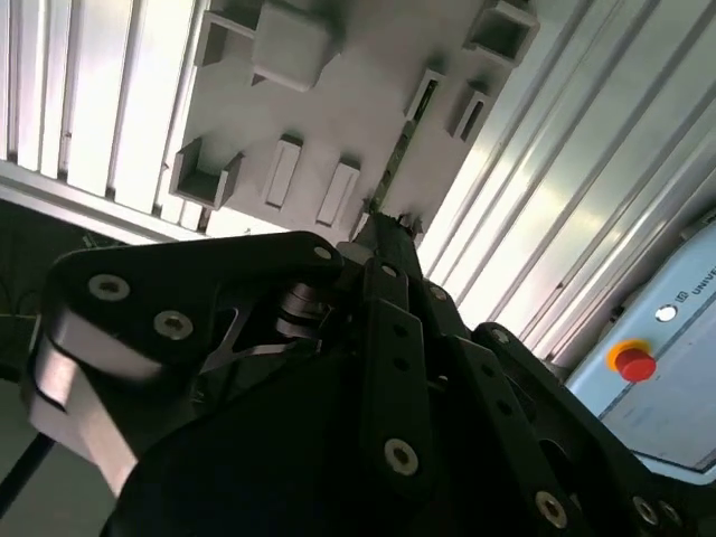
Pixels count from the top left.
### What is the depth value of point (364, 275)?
about 11.7 cm

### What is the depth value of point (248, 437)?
about 6.4 cm

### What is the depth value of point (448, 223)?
about 37.7 cm

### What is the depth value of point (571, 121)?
about 33.2 cm

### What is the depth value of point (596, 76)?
about 31.5 cm

